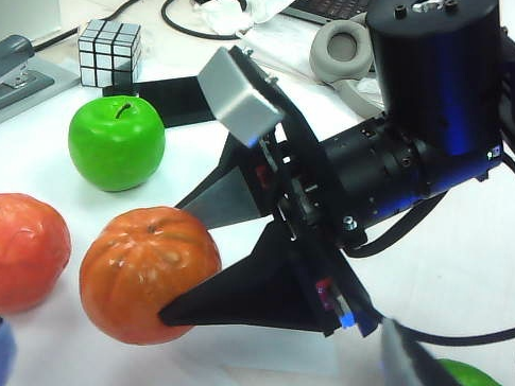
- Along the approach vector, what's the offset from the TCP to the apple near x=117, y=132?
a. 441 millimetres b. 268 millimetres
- b. 268 millimetres
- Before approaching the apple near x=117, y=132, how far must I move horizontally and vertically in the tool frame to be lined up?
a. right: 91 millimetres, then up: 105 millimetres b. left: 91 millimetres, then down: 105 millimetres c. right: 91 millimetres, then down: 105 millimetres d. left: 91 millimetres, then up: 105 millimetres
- b. left: 91 millimetres, then down: 105 millimetres
